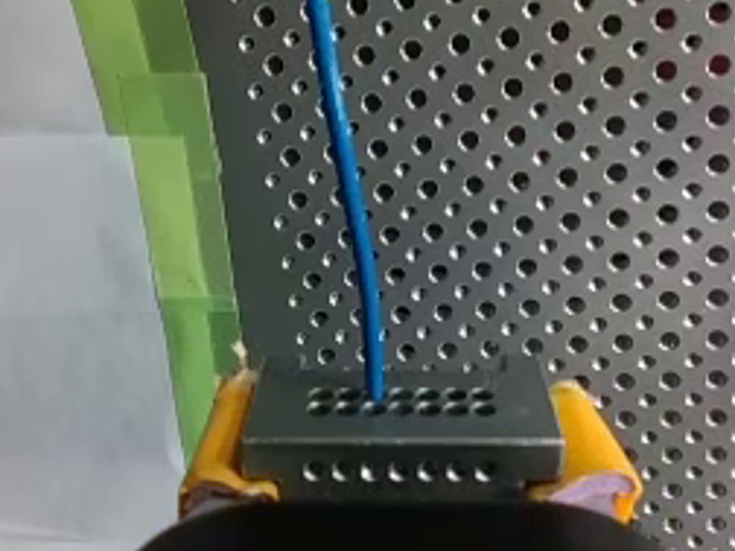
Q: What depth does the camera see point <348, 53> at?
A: 37.0 centimetres.
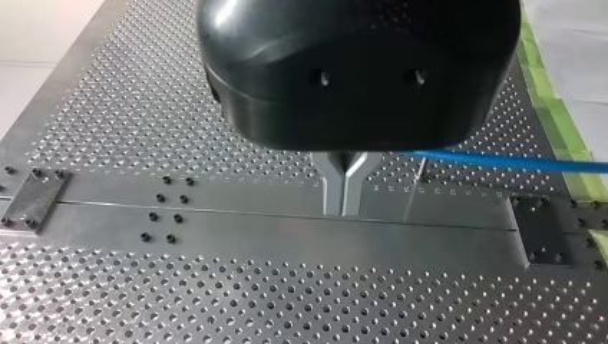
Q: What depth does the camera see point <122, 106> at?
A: 67.3 centimetres.
